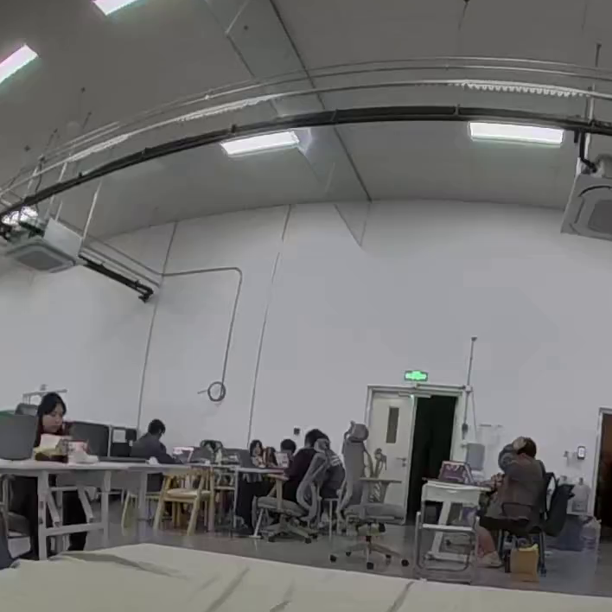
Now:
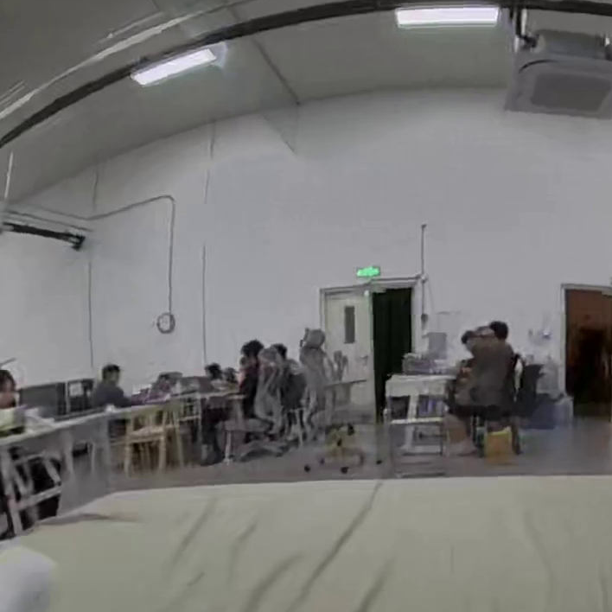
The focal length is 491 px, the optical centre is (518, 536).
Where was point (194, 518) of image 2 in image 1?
[226, 582]
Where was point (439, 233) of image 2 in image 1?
[488, 347]
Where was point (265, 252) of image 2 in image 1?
[321, 341]
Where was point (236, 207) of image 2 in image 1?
[299, 291]
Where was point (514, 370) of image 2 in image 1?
[547, 488]
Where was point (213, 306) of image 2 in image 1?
[263, 384]
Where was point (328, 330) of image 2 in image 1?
[372, 427]
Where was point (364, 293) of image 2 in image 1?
[410, 396]
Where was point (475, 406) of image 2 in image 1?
[505, 520]
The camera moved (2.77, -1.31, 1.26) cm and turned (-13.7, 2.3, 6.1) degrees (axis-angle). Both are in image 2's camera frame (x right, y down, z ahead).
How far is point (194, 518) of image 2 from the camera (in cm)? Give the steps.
In image 1: (226, 582)
Lens distortion: too large to triangulate
Estimated depth ≈ 101.0 cm
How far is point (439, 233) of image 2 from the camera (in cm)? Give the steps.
In image 1: (488, 347)
Lens distortion: too large to triangulate
Estimated depth ≈ 607.4 cm
